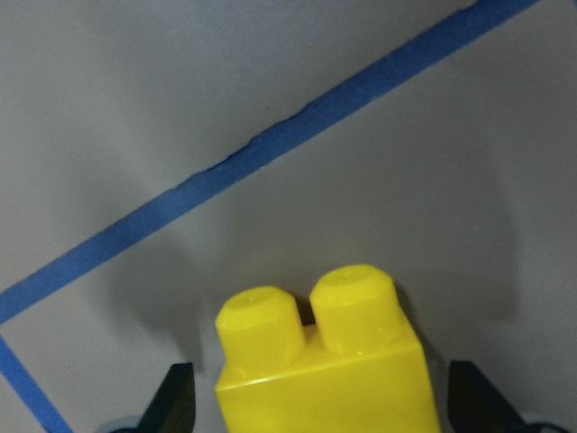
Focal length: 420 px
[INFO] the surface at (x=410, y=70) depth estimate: 13.4 cm
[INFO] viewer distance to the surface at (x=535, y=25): 12.9 cm
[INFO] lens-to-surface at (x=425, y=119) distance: 13.6 cm
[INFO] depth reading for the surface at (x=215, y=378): 15.6 cm
